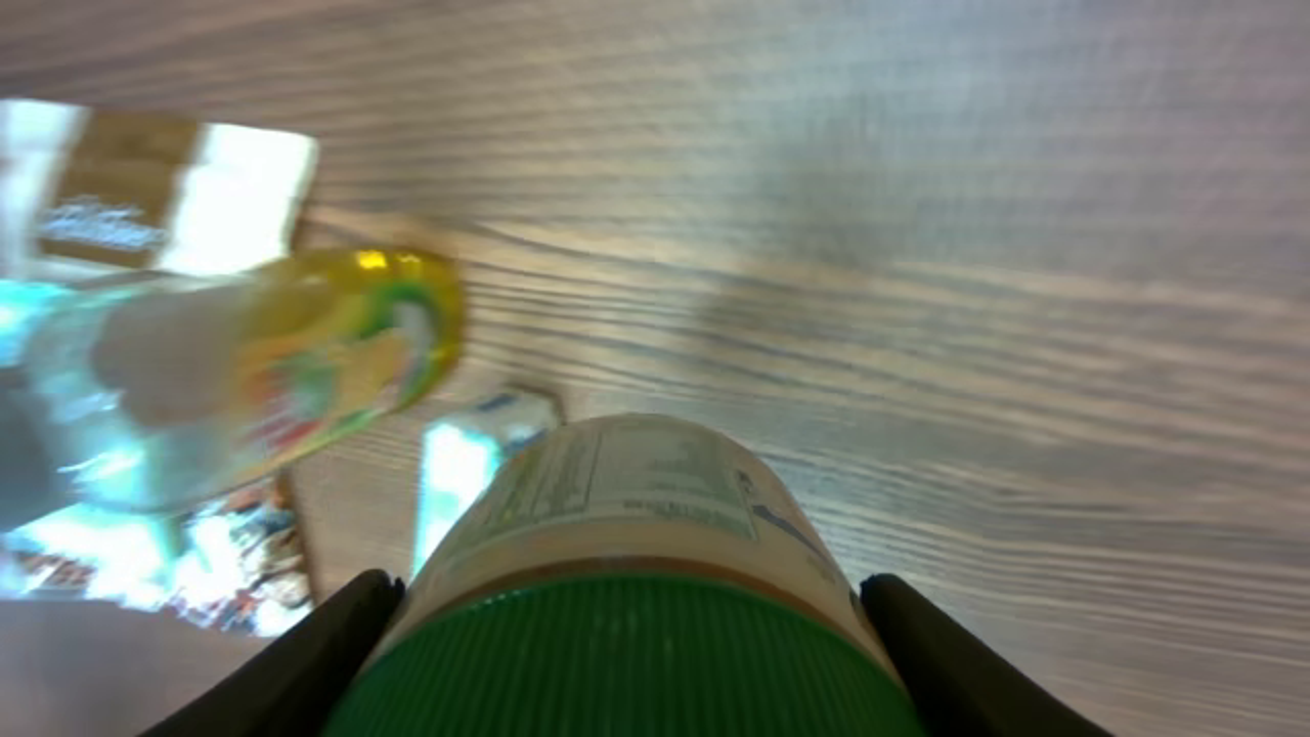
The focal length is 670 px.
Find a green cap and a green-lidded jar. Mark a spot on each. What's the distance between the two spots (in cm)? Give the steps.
Green cap: at (617, 654), depth ≈ 6.1 cm
Green-lidded jar: at (635, 607), depth ≈ 6.5 cm
Difference across the image ≈ 0.3 cm
Depth difference = 6.5 - 6.1 = 0.4 cm
Straight-line distance = √(difference across the image² + depth difference²) = √(0.3² + 0.4²) = 0.5 cm
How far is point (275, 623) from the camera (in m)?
0.304
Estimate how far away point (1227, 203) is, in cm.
18.9
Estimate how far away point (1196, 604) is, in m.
0.217
